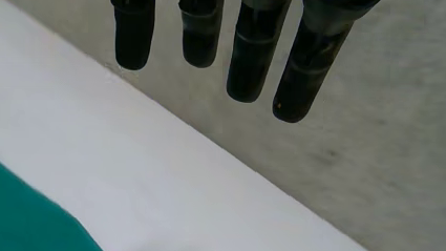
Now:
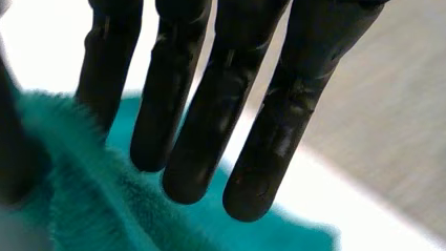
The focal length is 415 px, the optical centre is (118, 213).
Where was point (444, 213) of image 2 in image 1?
[228, 122]
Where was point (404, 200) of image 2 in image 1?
[197, 113]
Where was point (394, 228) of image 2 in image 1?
[181, 138]
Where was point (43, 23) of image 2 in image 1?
out of view
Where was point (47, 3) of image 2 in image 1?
out of view
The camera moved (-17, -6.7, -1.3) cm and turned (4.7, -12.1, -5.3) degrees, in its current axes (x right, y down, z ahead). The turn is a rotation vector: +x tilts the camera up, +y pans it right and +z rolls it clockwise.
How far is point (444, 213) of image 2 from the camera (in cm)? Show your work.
Same point in image 1: (228, 122)
Lens distortion: too large to triangulate
Depth by eye ≈ 59.2 cm
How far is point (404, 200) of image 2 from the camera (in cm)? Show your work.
Same point in image 1: (197, 113)
Lens distortion: too large to triangulate
Depth by eye ≈ 62.9 cm
